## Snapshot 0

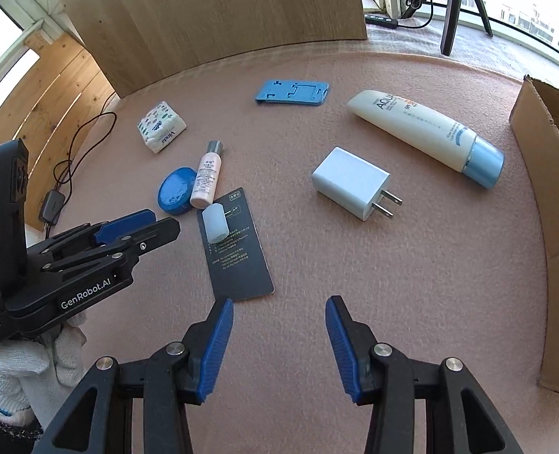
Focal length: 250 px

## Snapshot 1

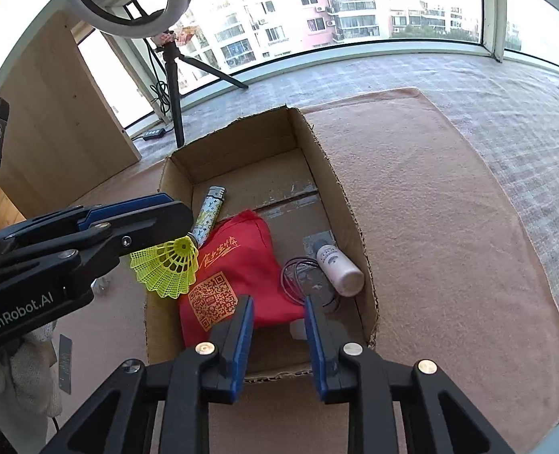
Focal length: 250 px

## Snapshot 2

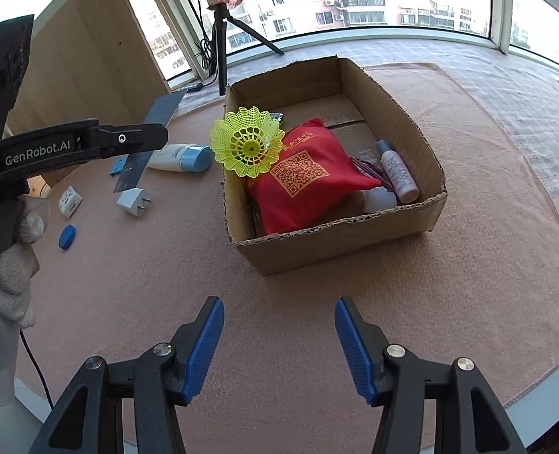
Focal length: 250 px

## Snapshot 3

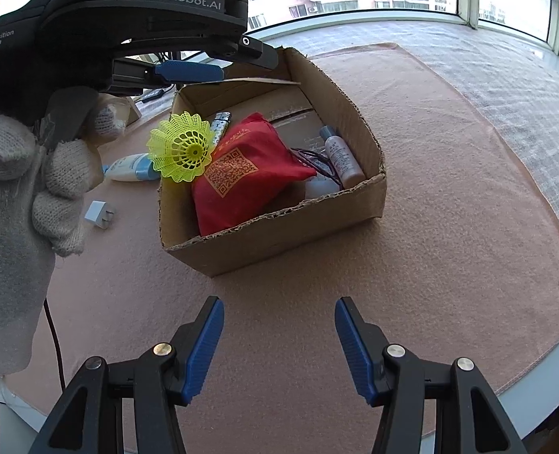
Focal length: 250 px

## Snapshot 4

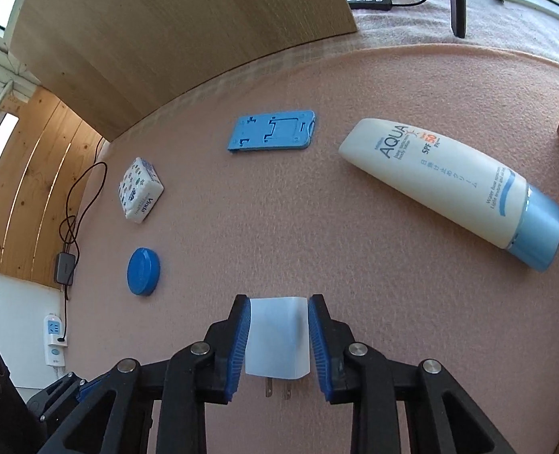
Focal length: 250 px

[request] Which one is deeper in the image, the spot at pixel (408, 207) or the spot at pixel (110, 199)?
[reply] the spot at pixel (110, 199)
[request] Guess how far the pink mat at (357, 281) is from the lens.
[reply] 0.134 meters
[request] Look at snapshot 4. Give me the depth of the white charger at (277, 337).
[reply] 0.125 meters
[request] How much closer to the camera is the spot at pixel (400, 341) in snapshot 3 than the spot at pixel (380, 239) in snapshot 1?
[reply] 0.071 meters
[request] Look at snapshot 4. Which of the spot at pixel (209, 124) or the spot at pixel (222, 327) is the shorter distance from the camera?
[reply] the spot at pixel (222, 327)
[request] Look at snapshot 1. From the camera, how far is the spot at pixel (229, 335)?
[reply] 0.085 meters
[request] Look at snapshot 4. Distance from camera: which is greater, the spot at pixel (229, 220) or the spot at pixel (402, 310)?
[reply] the spot at pixel (229, 220)
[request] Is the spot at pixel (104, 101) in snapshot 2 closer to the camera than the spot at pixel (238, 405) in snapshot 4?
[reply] no
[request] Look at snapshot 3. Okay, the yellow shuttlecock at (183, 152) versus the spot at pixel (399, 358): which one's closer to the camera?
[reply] the spot at pixel (399, 358)
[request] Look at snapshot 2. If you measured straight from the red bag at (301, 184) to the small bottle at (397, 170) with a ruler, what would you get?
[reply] 0.095 meters
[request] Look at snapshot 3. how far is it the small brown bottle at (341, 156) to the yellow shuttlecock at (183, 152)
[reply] 0.136 meters
